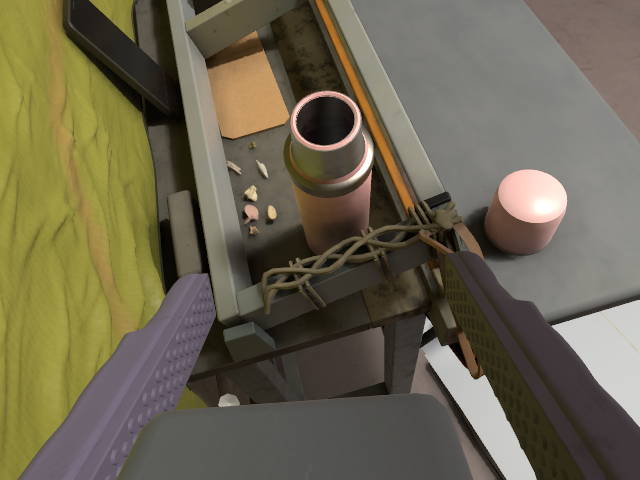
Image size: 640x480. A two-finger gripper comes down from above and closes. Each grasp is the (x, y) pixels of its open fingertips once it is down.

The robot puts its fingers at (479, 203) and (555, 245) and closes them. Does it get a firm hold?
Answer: Yes

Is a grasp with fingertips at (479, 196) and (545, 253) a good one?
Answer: Yes

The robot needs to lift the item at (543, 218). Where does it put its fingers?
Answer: [[480, 197], [570, 231]]

